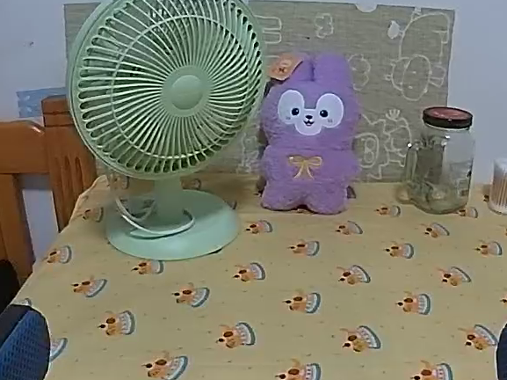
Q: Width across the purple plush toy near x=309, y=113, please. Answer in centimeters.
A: 12.4
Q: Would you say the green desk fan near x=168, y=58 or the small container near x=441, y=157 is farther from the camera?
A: small container
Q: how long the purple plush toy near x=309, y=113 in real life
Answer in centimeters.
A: 21.5
